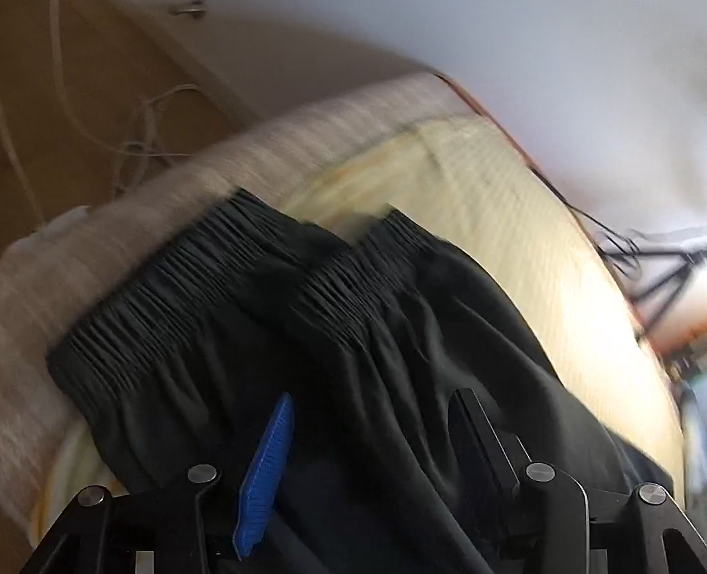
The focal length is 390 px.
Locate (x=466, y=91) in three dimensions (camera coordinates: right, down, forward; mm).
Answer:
(156, -275, 488)

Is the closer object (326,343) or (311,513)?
(311,513)

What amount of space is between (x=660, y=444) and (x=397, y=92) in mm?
537

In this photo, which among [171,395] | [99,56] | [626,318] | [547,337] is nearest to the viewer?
[171,395]

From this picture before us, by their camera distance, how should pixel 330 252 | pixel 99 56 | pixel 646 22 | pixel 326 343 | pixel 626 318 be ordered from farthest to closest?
pixel 99 56, pixel 626 318, pixel 646 22, pixel 330 252, pixel 326 343

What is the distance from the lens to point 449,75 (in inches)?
19.12

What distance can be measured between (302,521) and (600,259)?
52.8 cm

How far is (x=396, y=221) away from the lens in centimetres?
20.1

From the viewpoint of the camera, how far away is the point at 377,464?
0.131 metres

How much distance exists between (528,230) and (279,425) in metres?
0.316

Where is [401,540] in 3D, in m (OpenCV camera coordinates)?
(0.016, 0.092, 0.121)

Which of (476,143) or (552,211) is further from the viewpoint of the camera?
(552,211)

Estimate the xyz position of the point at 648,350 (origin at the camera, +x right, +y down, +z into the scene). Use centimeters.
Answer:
(46.6, 10.0, 49.3)

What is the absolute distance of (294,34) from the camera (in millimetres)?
533

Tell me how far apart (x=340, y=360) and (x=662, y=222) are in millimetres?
569

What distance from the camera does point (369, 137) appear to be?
9.88 inches

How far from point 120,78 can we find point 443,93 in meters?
0.566

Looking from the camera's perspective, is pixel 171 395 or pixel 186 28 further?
pixel 186 28

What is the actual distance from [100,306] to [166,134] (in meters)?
0.562

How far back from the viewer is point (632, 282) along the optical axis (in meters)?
0.531

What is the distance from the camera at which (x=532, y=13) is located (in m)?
0.384

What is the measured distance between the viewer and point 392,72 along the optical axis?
515 millimetres

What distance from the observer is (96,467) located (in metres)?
0.093
